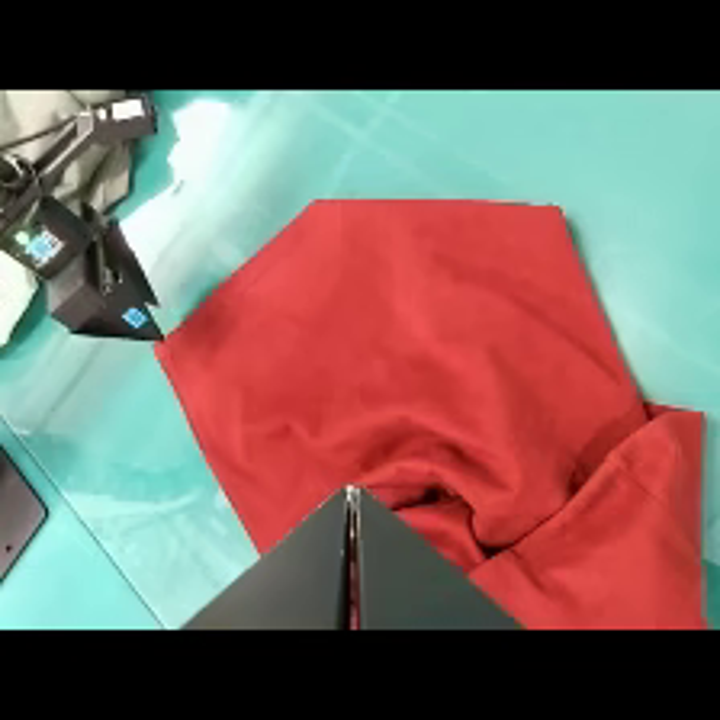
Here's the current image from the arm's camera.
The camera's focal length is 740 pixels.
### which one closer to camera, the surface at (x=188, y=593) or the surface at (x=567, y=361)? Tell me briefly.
That would be the surface at (x=567, y=361).

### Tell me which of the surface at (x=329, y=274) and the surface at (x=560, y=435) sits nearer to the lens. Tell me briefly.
The surface at (x=560, y=435), I think.

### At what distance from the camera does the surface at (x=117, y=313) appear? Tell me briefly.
21.2 inches.

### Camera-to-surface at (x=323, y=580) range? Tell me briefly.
4.7 inches.

